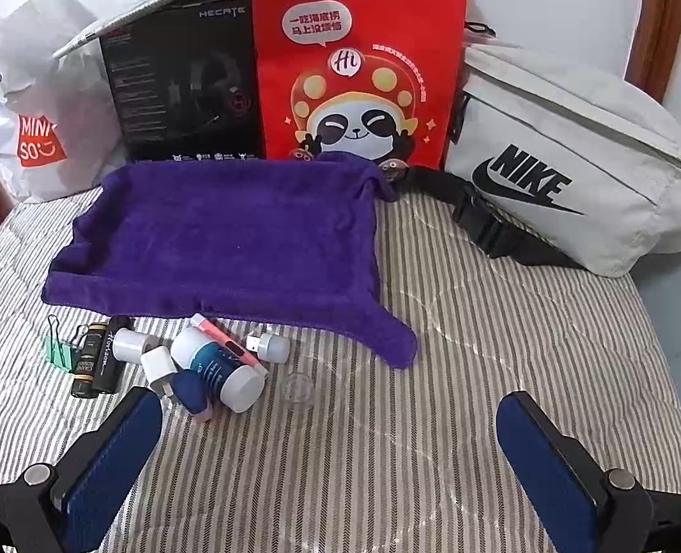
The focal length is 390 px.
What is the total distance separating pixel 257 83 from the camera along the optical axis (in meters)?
0.43

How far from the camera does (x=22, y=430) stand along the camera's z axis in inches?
9.88

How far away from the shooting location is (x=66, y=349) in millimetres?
298

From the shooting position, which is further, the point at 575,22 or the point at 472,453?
the point at 575,22

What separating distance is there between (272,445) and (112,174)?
0.42 metres

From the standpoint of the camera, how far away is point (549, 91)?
33.6 centimetres

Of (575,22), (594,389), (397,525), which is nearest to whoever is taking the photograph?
(397,525)

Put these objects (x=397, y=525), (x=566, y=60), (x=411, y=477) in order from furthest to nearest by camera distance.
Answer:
(x=566, y=60), (x=411, y=477), (x=397, y=525)

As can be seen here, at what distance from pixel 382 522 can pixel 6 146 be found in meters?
0.66

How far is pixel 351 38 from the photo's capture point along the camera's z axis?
1.229 ft

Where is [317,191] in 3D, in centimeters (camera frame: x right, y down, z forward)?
(-2.7, -10.1, 45.9)

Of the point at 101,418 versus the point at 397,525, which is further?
the point at 101,418

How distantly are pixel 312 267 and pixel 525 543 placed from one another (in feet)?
1.02

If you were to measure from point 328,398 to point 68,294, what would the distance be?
28.9cm

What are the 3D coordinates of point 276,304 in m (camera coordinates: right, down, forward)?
(-0.053, 0.024, 0.324)

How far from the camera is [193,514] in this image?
22.9 centimetres

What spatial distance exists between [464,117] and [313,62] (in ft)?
0.62

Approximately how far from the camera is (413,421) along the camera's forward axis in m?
0.28

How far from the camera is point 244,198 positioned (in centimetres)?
45.9

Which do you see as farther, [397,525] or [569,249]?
[569,249]

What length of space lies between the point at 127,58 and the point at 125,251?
0.822ft

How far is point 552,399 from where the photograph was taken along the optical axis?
29.4cm

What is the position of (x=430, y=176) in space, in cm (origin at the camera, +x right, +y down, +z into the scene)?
(11.3, -12.4, 46.9)
